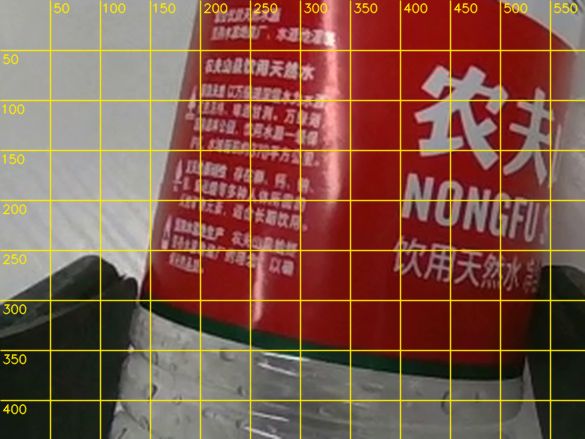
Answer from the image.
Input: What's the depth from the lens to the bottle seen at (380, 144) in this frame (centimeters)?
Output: 11.3 cm
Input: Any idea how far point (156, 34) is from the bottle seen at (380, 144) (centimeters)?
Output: 9.2 cm
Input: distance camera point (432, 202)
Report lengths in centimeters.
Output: 11.4 cm
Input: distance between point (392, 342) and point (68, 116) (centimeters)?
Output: 11.0 cm
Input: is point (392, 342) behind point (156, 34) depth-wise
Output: nope
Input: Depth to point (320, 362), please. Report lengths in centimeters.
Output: 11.4 cm
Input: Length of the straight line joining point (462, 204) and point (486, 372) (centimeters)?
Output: 2.4 cm
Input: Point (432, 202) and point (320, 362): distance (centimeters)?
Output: 2.6 cm
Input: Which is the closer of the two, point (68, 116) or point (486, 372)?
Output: point (486, 372)
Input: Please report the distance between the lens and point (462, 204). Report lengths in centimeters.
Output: 11.6 cm
